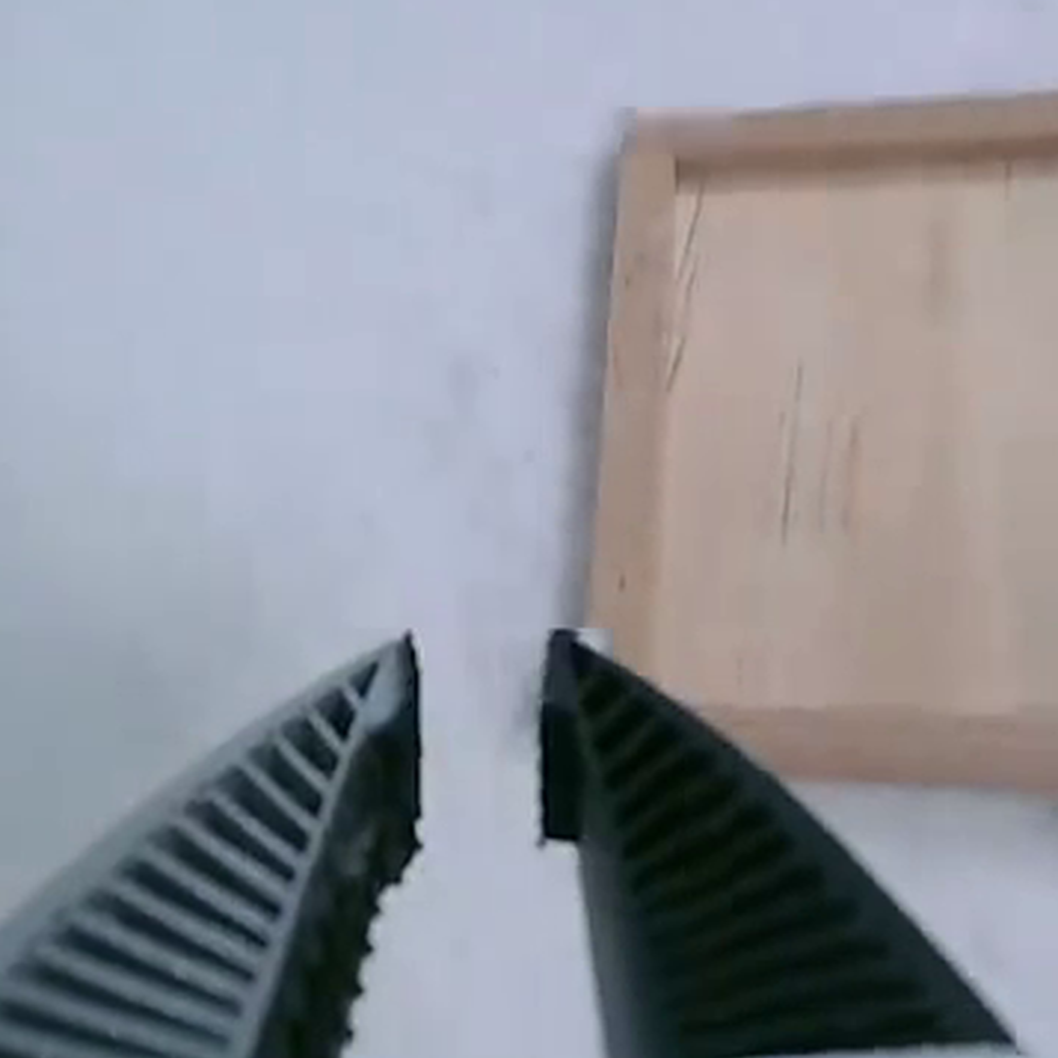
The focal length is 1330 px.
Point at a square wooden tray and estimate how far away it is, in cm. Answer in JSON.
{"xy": [1012, 431], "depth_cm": 21.6}
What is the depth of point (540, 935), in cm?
21.5
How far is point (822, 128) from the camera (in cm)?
23.5
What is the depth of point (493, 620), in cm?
22.5
